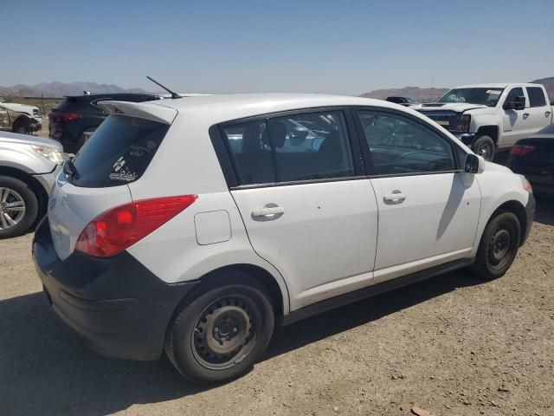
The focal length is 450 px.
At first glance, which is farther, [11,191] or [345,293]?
[11,191]

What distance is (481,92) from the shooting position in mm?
11000

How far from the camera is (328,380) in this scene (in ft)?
9.29

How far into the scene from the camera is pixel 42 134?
61.8 feet

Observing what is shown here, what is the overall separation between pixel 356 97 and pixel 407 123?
1.63 ft

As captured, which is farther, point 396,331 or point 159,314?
point 396,331

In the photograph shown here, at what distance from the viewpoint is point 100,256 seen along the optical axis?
7.67ft

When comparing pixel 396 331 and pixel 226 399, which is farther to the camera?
pixel 396 331

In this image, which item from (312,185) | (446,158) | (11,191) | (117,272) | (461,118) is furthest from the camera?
(461,118)

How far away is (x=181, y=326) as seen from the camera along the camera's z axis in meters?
2.49

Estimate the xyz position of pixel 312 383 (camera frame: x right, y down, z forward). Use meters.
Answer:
(0.22, 1.09, 2.80)

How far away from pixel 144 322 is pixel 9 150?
407cm

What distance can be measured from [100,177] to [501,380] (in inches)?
109

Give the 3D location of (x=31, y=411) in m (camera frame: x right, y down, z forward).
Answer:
(-1.38, 1.14, 2.53)

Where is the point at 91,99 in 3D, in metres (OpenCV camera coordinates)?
(-3.72, -2.17, 9.00)

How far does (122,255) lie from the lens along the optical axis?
231 centimetres

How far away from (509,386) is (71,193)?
290cm

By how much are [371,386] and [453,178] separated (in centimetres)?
181

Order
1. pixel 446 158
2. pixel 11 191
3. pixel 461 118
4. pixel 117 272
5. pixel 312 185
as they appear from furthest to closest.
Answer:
pixel 461 118 > pixel 11 191 > pixel 446 158 > pixel 312 185 > pixel 117 272

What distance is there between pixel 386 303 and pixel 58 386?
256 cm

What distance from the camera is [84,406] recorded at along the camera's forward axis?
2586 millimetres

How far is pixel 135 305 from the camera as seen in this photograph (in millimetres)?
2354

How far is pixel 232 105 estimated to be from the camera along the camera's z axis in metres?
2.80
